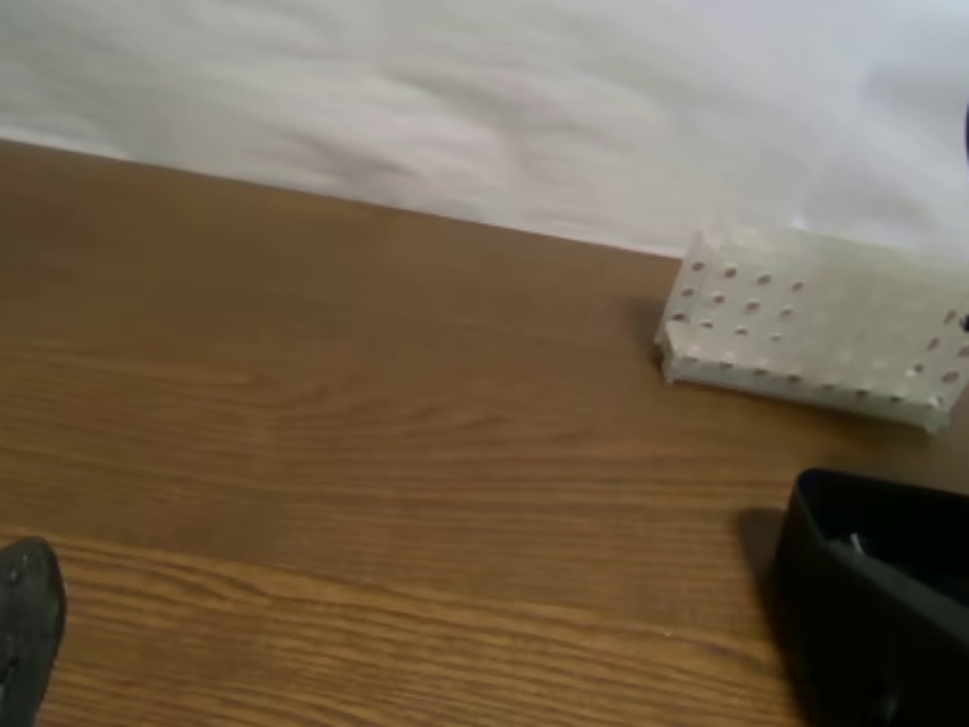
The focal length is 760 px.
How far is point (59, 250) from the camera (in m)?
0.495
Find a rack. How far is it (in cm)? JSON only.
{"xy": [814, 320], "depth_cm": 46.0}
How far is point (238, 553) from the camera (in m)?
0.311
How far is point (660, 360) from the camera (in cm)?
49.8
